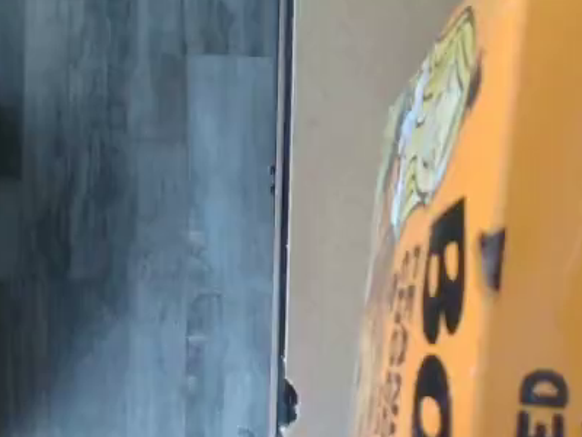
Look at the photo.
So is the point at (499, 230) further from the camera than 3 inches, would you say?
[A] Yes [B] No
[A]

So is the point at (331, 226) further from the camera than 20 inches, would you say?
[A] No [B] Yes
[A]

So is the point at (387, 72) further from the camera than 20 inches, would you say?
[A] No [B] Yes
[A]

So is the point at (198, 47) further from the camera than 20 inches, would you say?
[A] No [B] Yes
[B]

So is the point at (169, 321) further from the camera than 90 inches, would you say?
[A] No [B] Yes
[A]

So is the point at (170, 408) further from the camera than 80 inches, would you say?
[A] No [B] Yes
[A]

